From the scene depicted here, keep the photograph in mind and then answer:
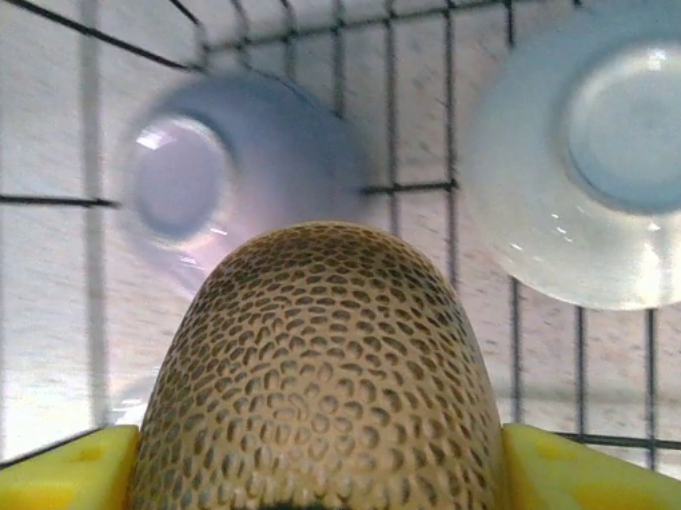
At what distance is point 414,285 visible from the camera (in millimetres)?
97

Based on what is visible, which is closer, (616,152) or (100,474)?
(100,474)

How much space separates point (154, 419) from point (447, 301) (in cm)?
5.6

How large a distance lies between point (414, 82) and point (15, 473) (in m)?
0.239

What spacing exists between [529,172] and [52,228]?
301 mm

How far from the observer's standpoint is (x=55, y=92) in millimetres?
333

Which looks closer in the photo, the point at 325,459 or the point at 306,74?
the point at 325,459

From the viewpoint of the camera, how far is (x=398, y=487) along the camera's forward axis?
0.066m

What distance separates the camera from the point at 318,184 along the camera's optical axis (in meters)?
0.212

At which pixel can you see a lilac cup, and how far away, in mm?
[233,178], 193 mm

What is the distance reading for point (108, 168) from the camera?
0.321m

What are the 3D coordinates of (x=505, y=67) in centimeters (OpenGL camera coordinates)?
(5.8, 6.7, -18.9)

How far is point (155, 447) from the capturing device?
7.5cm

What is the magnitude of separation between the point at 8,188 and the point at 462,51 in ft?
1.005

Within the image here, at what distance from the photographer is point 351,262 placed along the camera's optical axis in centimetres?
10.1

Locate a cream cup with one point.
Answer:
[612,152]

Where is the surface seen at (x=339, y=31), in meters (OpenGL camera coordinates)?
(-0.001, 0.116, -0.273)

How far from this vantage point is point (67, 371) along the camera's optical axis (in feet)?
1.091
